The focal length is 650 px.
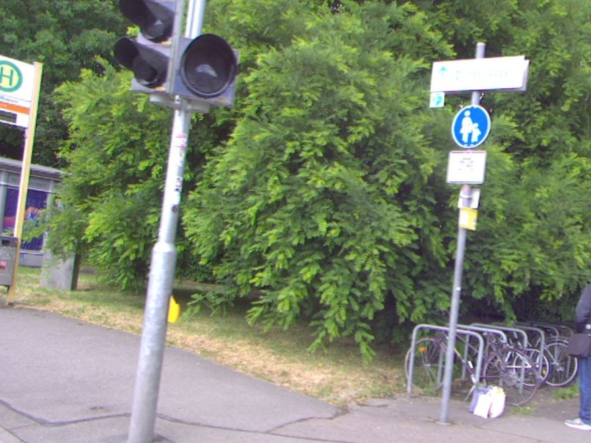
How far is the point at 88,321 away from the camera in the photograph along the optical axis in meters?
10.1

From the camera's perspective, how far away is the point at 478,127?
20.9ft

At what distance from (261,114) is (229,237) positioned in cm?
182

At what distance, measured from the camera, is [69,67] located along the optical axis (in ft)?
84.1

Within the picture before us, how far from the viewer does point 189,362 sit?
7.77 metres

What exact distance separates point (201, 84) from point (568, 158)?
7603 millimetres

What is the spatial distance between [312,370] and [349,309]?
838 mm

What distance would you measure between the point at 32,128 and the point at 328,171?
5419 mm

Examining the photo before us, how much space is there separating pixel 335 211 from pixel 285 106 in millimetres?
1341

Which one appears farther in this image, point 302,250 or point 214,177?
point 214,177

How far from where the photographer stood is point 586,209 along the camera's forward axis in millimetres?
8829

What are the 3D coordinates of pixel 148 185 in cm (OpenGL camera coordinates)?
(-215, 49, -1057)

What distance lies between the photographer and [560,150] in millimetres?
10380

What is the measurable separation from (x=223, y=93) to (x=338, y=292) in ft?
12.0

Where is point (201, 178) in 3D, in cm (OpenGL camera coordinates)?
(-139, 62, -1055)

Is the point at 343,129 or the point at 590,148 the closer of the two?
the point at 343,129

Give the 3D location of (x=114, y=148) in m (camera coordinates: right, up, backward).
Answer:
(-2.75, 1.07, -11.14)

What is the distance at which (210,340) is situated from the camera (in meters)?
8.97

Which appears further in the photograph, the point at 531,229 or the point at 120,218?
the point at 120,218

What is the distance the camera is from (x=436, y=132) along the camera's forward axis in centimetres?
855

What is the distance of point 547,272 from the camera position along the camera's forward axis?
834 centimetres

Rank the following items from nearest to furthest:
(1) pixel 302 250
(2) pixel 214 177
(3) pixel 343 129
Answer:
(1) pixel 302 250
(3) pixel 343 129
(2) pixel 214 177

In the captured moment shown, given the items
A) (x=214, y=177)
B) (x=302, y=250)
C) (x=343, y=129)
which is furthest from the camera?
(x=214, y=177)
